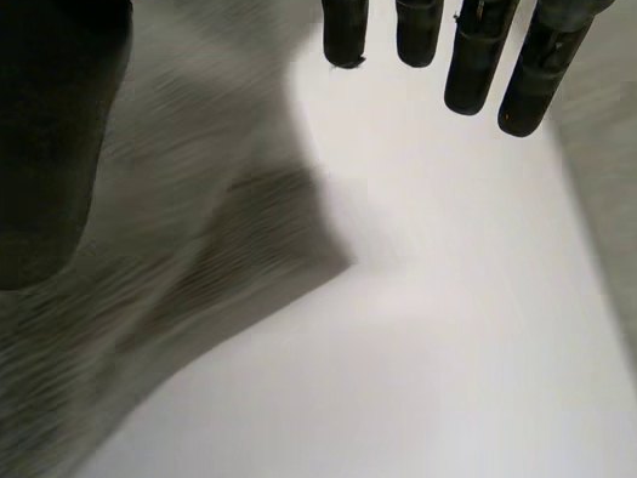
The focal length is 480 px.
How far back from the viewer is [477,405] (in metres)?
0.34

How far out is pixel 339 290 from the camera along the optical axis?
11.18 inches

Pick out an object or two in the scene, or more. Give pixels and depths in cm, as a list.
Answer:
- towel (183, 237): 22.2 cm

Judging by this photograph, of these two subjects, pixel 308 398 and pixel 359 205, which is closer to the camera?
pixel 308 398

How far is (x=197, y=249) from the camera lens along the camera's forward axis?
22.7 cm

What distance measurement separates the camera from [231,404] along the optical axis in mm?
216

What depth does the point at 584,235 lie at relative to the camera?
608 mm

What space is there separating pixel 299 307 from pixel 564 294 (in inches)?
14.51

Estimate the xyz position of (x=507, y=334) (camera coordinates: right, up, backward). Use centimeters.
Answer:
(15.7, -7.9, -39.6)

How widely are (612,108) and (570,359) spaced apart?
0.34 metres

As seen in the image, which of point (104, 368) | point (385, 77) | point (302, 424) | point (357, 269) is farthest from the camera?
point (385, 77)

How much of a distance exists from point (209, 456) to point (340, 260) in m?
0.14

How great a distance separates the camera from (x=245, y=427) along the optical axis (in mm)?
217

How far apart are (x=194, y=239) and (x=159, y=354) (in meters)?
0.06

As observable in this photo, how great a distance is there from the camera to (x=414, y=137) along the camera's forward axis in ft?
1.31

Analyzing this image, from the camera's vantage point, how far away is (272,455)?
22.1cm

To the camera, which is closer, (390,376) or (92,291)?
(92,291)

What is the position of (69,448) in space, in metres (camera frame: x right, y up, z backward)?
(-0.088, -0.074, -0.170)
